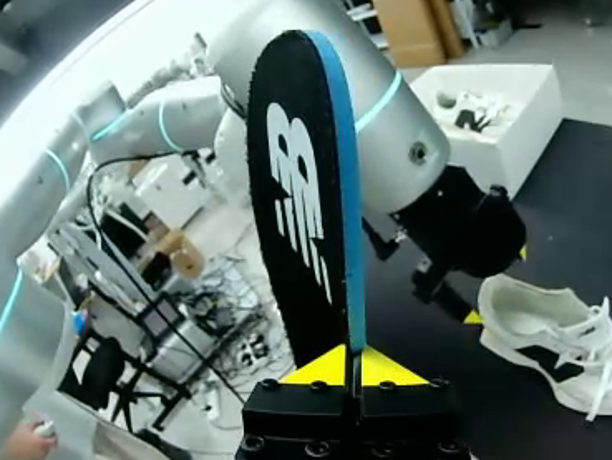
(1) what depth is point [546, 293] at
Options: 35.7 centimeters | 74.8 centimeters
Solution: 35.7 centimeters
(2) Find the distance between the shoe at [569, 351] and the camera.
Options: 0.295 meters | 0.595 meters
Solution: 0.295 meters
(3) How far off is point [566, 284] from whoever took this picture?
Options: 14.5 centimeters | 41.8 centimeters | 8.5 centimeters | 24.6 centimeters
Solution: 41.8 centimeters
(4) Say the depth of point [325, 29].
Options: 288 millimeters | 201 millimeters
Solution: 201 millimeters
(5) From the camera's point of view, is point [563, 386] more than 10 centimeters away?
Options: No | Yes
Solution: Yes
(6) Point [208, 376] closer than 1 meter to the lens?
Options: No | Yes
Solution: No
